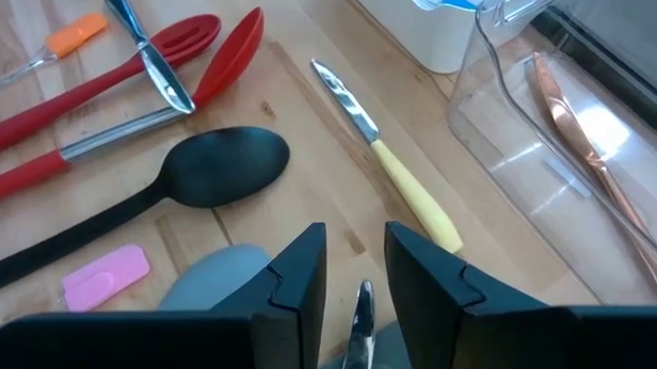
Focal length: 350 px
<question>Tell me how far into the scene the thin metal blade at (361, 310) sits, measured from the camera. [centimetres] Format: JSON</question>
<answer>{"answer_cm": 24.4}</answer>
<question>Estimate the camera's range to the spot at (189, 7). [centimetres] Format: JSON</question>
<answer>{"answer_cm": 36.7}</answer>
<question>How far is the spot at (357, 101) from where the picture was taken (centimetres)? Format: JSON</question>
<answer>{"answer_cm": 31.7}</answer>
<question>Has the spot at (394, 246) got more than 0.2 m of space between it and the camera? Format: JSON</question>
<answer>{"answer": false}</answer>
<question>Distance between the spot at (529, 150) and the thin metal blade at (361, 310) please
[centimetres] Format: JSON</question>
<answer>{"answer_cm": 19.7}</answer>
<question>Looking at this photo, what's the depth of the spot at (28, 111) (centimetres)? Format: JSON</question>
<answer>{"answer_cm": 30.3}</answer>
